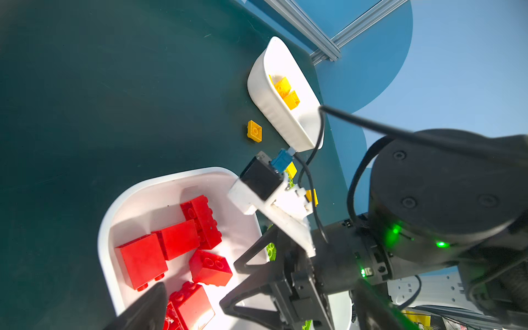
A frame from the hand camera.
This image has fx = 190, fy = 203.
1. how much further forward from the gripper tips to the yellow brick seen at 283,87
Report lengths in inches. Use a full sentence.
The axial distance from the jaws to the yellow brick seen at 283,87 is 17.2 inches.
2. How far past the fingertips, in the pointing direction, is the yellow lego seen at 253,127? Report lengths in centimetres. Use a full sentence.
The along-axis distance from the fingertips to the yellow lego seen at 253,127 works out to 30.9 centimetres.
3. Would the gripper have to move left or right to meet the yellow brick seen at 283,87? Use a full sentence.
In this image, the yellow brick seen at 283,87 sits on the gripper's right.
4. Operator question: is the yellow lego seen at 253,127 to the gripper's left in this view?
Yep
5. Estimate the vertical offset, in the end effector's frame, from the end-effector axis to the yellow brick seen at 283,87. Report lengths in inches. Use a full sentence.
The up/down offset of the yellow brick seen at 283,87 from the tool axis, in the gripper's frame, is 2.8 inches up.
